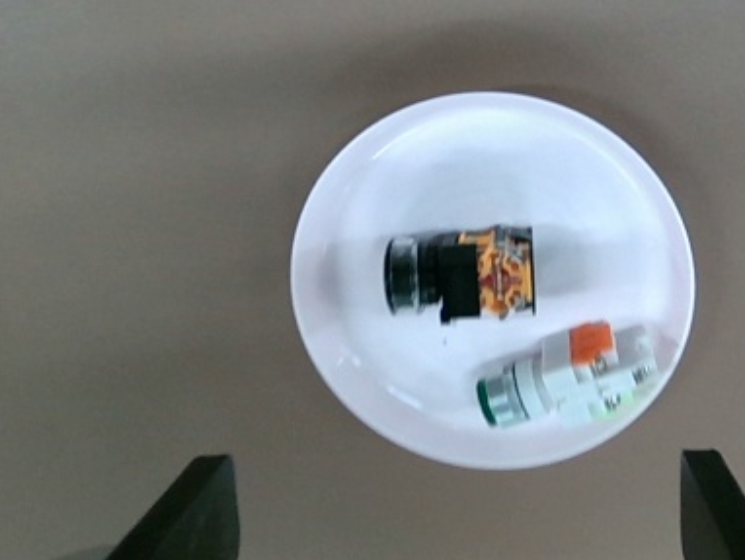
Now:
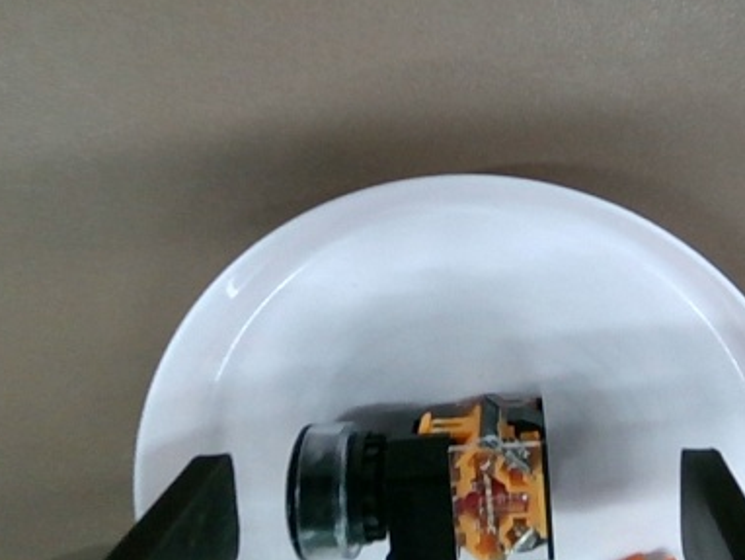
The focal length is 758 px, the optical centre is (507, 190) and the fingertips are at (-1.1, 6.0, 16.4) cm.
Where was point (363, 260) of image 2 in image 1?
[425, 142]
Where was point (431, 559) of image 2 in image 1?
[466, 308]
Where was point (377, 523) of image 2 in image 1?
[435, 291]
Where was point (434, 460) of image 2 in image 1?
[467, 256]
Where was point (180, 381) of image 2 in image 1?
[316, 213]
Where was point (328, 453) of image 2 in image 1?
[406, 254]
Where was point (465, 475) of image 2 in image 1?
[485, 265]
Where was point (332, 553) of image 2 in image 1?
[410, 310]
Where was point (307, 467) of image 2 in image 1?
[395, 261]
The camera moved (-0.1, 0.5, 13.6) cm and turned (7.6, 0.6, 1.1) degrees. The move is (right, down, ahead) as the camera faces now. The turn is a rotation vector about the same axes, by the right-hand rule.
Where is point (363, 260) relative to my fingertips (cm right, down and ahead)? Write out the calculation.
Same point in image 1: (425, 142)
Lens distortion: small
Corrected for the turn = (425, 142) rotated by (-7.6, -0.6, -1.1) degrees = (417, 244)
Disparity in x = 417 - 363 = 54 px
Pixels from centre = 417 - 507 = -90 px
Depth = (focal length * move right - pixels from centre * move ahead) / disparity = (758 * (-0.1) - (-90) * 13.6) / 54 = (-75.8 - (-1224)) / 54 = 1148.2 / 54 = 21.3 cm
Right of the camera = (x - centre x) * depth / focal length = (363 - 507) * 21.3 / 758 = -4.0 cm
Down from the camera = (y - centre y) * depth / focal length = (260 - 190) * 21.3 / 758 = 2.0 cm
From the fingertips = (right, down, depth) - fingertips = (-4.0, 2.0, 21.3) - (-1.1, 6.0, 16.4) = (-2.9, -4.0, 4.9) cm
Between the fingers? no
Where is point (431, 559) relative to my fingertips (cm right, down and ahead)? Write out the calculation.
Same point in image 1: (466, 308)
Lens distortion: small
Corrected for the turn = (466, 308) rotated by (-7.6, -0.6, -1.1) degrees = (460, 415)
Disparity in y = 415 - 559 = -144 px
Pixels from centre = 415 - 190 = 225 px
Depth = (focal length * move down - pixels from centre * move ahead) / disparity = (758 * 0.5 - 225 * 13.6) / (-144) = (379 - 3060) / (-144) = -2681 / (-144) = 18.6 cm
Right of the camera = (x - centre x) * depth / focal length = (431 - 507) * 18.6 / 758 = -1.9 cm
Down from the camera = (y - centre y) * depth / focal length = (559 - 190) * 18.6 / 758 = 9.1 cm
From the fingertips = (right, down, depth) - fingertips = (-1.9, 9.1, 18.6) - (-1.1, 6.0, 16.4) = (-0.8, 3.1, 2.2) cm
Between the fingers? no
